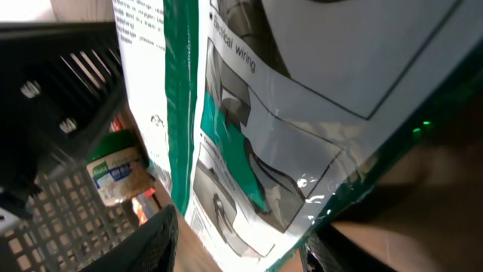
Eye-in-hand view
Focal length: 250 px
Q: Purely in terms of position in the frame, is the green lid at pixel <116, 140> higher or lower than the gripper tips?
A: higher
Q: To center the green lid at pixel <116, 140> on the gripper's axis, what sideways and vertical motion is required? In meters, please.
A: 0.153 meters to the left, then 0.061 meters down
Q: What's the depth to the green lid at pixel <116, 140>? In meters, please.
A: 0.302 meters
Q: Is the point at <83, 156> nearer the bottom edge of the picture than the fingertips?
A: no
